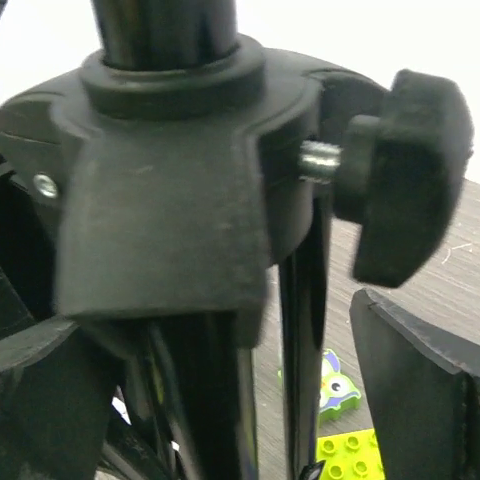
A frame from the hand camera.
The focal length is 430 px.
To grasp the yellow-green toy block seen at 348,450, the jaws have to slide right.
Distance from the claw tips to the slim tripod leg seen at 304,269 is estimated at 4 cm.
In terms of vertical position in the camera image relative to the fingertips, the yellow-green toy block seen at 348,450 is further down.
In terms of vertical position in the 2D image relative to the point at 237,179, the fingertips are further down.
